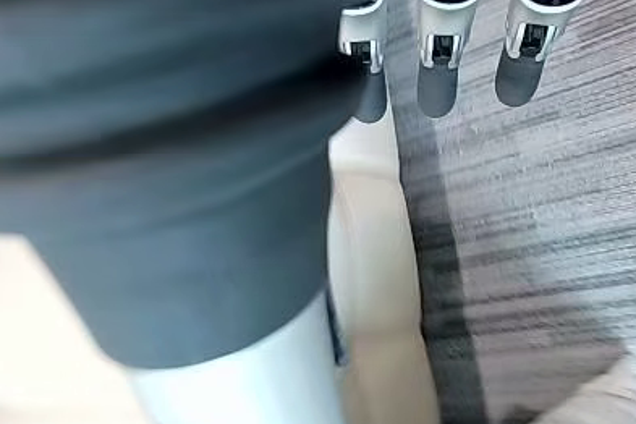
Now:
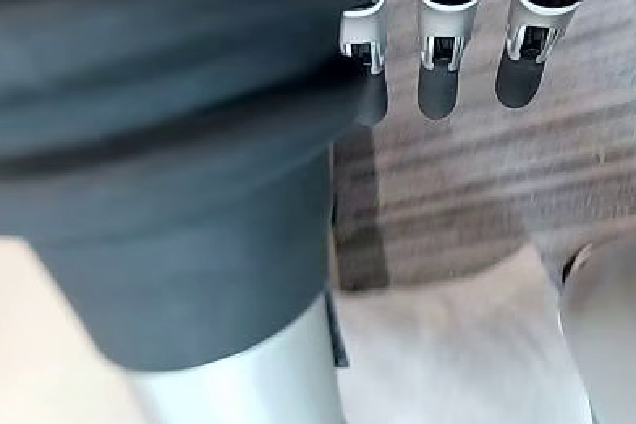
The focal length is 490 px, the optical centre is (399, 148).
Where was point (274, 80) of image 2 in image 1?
on the gripper
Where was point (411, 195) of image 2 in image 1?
[505, 283]
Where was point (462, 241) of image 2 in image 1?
[559, 337]
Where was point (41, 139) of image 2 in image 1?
on the gripper
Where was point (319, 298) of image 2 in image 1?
on the gripper
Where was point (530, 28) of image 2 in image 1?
on the gripper
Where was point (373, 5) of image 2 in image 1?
on the gripper
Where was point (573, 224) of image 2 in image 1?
out of view
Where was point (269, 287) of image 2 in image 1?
on the gripper
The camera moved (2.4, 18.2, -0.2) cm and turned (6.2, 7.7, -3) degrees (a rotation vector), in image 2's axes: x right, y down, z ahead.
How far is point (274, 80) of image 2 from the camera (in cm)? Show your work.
In image 1: it moves with the camera, so can't triangulate
Estimated depth: about 5.5 cm
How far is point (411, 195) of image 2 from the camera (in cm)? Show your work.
In image 1: (505, 283)
Lens distortion: small
Corrected for the turn = (505, 283) rotated by (-6.2, -7.7, 3) degrees = (432, 343)
Shift in y = 343 - 195 = 148 px
Pixels from centre = 343 - 148 = 195 px
Depth = (focal length * move down - pixels from centre * move ahead) / shift = (490 * 18.2 - 195 * (-0.2)) / 148 = (8918 - (-39)) / 148 = 8957 / 148 = 60.5 cm
